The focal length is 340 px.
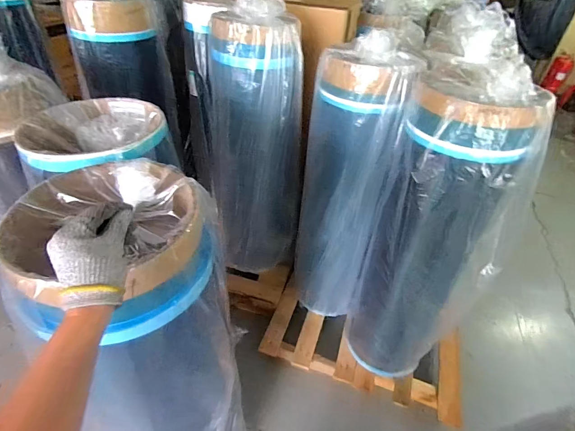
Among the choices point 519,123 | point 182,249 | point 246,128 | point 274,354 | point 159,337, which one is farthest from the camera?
point 274,354

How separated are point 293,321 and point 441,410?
68.7 centimetres

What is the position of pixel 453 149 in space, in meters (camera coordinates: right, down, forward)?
(0.390, -0.157, 0.793)

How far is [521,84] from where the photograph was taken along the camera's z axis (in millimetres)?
776

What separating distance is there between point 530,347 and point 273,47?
1871 millimetres

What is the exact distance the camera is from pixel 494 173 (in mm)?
799

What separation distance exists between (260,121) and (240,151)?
0.158m

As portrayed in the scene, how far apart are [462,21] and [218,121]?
96.1 cm

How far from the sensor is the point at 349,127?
1.052 metres

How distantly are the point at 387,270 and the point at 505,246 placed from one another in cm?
33.3

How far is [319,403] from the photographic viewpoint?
1346mm

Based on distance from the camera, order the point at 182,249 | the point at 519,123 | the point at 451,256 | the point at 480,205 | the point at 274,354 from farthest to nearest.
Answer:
the point at 274,354 → the point at 451,256 → the point at 480,205 → the point at 519,123 → the point at 182,249

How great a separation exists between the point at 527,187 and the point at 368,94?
483 mm

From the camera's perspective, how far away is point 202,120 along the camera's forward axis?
5.610ft

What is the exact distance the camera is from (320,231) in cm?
132.4

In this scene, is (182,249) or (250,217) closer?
(182,249)

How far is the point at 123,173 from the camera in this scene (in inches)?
22.82

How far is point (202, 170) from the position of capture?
195.9cm

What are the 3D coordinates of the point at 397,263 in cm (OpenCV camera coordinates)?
(34.0, 14.9, 103.4)

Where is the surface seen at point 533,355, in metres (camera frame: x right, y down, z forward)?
(1.237, 0.707, 1.691)

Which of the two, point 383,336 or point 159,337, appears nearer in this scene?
point 159,337

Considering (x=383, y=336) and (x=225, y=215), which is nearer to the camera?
(x=383, y=336)

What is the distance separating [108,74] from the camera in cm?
133.8
